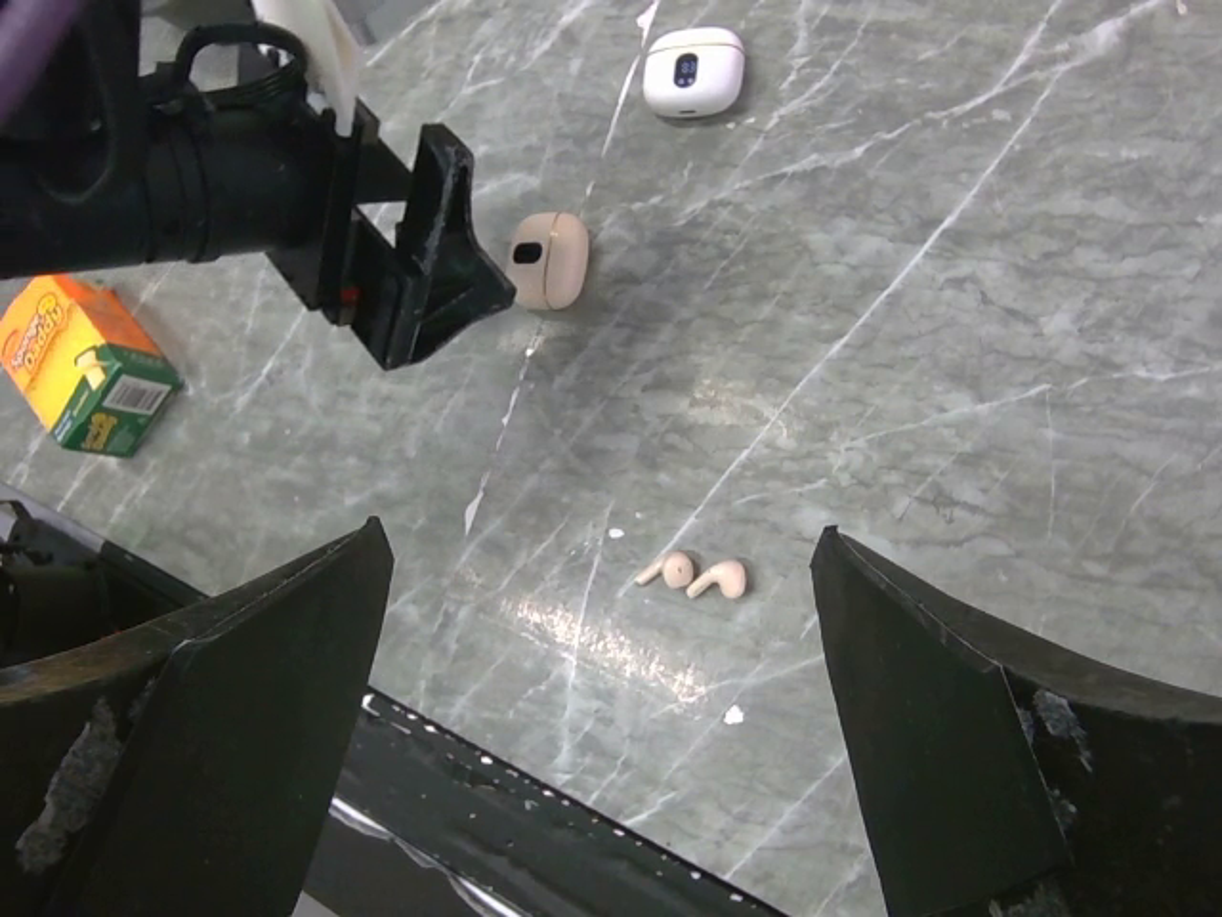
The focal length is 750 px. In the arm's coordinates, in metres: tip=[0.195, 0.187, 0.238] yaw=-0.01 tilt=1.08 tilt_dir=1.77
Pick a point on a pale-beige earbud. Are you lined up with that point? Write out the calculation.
Pale-beige earbud: at (728, 574)
Going straight down, the gripper lands at: (794, 567)
Offset right in the image: about -0.029 m
Offset up in the image: about -0.002 m
Image right, in the arm's axes = (cos(yaw), sin(yaw)) = (cos(-0.01), sin(-0.01)) = (1.000, -0.010)
Image up, in the arm's axes = (-sin(yaw), cos(yaw)) = (0.010, 1.000)
Move = offset right * image right + offset up * image up = -0.029 * (1.000, -0.010) + (-0.002) * (0.010, 1.000) = (-0.029, -0.002) m
Goal = tip + move = (0.195, 0.187) + (-0.029, -0.002) = (0.166, 0.185) m
Distance to move = sqrt((-0.029)^2 + (-0.002)^2) = 0.029 m
Lined up (within 0.02 m)? 0.029 >= 0.02, so no
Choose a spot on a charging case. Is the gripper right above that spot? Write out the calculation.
Charging case: at (694, 65)
Going straight down, the gripper lands at: (794, 567)
Offset right in the image: about -0.037 m
Offset up in the image: about 0.259 m
Image right, in the arm's axes = (cos(yaw), sin(yaw)) = (cos(-0.01), sin(-0.01)) = (1.000, -0.010)
Image up, in the arm's axes = (-sin(yaw), cos(yaw)) = (0.010, 1.000)
Move = offset right * image right + offset up * image up = -0.037 * (1.000, -0.010) + 0.259 * (0.010, 1.000) = (-0.034, 0.259) m
Goal = tip + move = (0.195, 0.187) + (-0.034, 0.259) = (0.161, 0.446) m
Distance to move = sqrt((-0.034)^2 + 0.259^2) = 0.261 m
Lined up (within 0.02 m)? 0.261 >= 0.02, so no
